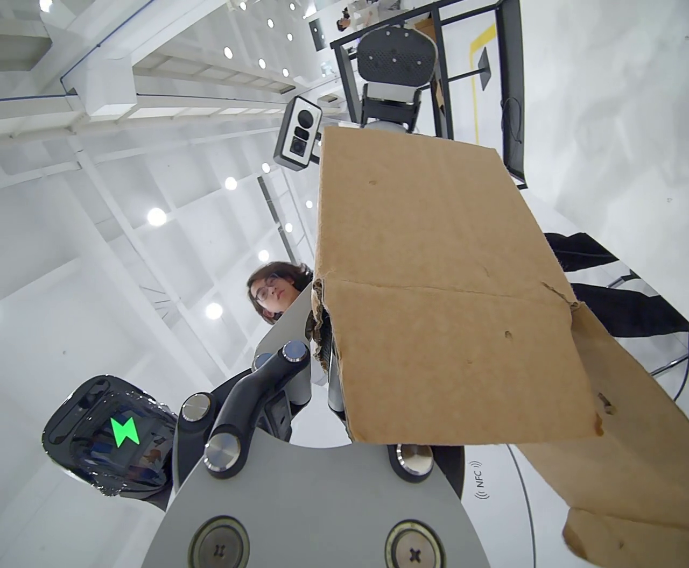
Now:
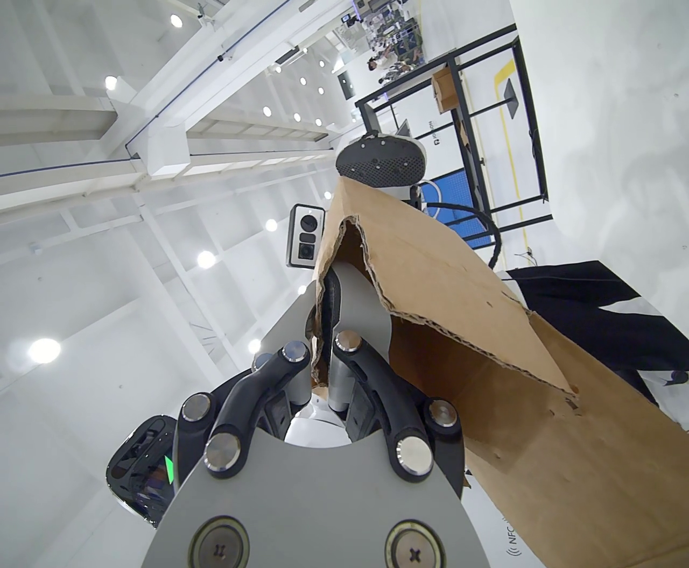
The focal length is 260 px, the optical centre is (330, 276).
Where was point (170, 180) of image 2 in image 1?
[113, 123]
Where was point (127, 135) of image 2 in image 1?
[63, 66]
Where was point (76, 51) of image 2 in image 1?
out of view
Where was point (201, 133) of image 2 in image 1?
[150, 70]
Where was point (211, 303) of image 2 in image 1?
[163, 265]
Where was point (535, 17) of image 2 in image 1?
out of view
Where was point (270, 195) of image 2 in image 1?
[229, 150]
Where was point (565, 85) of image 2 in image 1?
[565, 29]
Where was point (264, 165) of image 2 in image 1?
[223, 114]
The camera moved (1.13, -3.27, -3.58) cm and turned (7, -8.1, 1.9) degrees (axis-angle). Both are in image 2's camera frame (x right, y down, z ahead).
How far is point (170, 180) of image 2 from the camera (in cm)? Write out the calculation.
Same point in image 1: (113, 123)
Lens distortion: too large to triangulate
Depth ≈ 317.0 cm
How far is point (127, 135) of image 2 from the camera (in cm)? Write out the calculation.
Same point in image 1: (63, 66)
Lens distortion: too large to triangulate
Depth ≈ 262.9 cm
